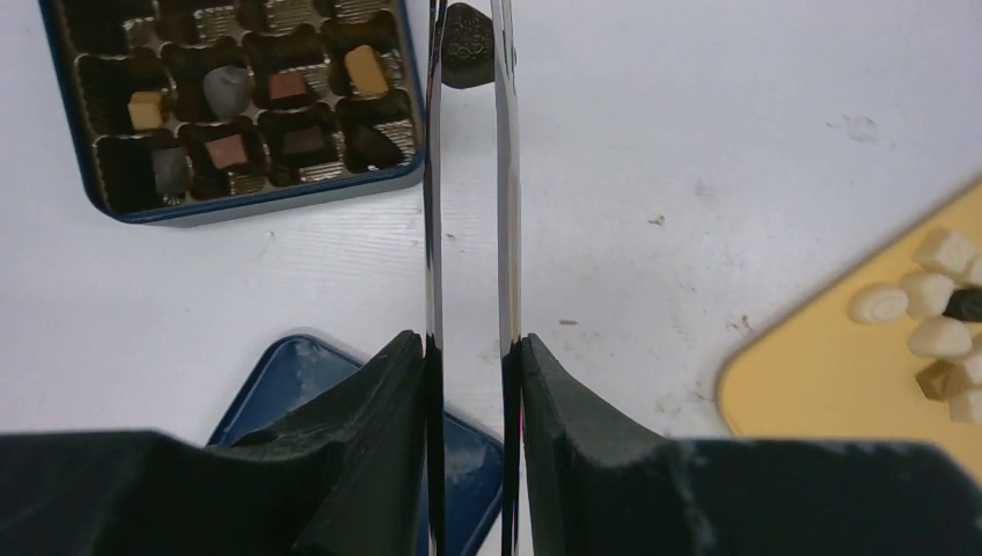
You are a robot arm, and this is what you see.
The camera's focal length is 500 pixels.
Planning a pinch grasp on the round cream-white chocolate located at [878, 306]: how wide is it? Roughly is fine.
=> 37 millimeters
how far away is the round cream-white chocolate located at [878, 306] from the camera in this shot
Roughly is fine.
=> 341 millimeters
